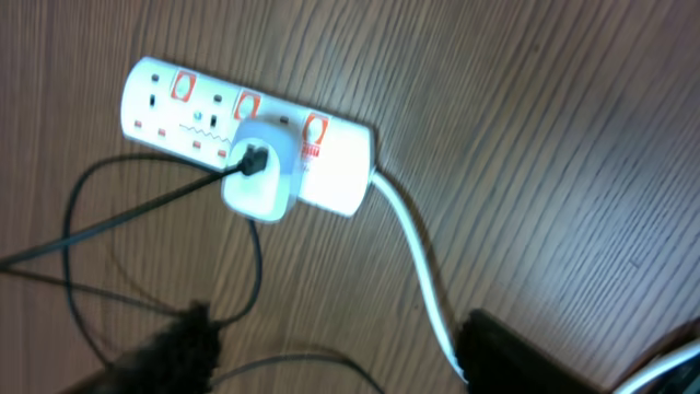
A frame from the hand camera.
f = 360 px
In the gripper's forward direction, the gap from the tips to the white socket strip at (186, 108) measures 20.3 centimeters.
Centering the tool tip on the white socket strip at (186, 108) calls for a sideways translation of 12.5 centimeters left.
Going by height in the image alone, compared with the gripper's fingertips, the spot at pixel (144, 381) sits lower.
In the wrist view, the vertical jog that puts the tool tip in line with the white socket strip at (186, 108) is 1.9 centimeters up.
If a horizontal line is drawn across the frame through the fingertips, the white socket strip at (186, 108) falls above it.
